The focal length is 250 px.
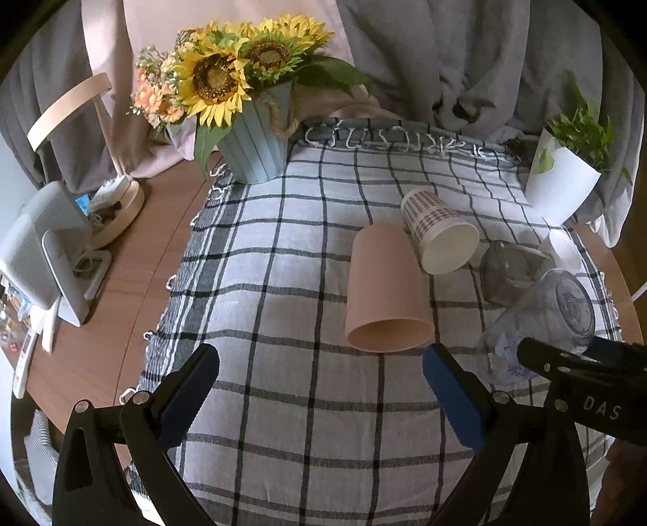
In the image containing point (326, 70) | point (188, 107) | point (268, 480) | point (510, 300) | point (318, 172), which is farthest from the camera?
point (318, 172)

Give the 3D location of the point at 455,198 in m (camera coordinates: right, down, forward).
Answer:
(0.216, -0.121, 0.343)

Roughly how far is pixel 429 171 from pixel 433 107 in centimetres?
14.6

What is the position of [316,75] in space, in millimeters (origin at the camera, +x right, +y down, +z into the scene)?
(-6, -319, 304)

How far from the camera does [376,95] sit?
0.416 meters

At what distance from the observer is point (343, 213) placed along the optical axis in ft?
1.083

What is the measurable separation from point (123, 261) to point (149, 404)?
0.374 metres

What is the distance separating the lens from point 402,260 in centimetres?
20.7

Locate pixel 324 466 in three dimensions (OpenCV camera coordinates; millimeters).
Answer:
(3, 163, 165)

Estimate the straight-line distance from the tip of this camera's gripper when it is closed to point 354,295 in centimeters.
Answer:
7.7

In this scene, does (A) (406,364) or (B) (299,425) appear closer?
(B) (299,425)

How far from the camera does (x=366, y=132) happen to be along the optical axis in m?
0.421

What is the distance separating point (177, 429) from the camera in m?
0.063

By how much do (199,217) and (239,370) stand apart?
247 millimetres

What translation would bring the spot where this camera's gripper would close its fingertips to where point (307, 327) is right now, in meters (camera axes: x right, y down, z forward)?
(-0.013, 0.018, 0.110)

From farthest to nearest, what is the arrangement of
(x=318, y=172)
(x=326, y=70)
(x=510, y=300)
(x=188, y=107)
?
(x=318, y=172)
(x=326, y=70)
(x=510, y=300)
(x=188, y=107)

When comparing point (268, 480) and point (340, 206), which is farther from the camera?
point (340, 206)

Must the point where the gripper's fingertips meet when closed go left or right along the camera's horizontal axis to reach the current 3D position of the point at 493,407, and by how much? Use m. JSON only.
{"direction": "right", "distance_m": 0.057}

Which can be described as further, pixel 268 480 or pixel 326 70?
pixel 326 70

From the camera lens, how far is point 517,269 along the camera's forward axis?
0.206 metres

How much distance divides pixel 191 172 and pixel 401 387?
53.0 cm

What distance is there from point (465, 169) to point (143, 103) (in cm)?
53.4

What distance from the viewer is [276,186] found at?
1.230 ft

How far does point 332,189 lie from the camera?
14.27 inches

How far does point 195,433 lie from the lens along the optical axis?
179 mm

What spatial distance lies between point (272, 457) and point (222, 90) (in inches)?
14.04

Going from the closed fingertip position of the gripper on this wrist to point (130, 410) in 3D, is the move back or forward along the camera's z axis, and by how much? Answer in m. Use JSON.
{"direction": "back", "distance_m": 0.075}
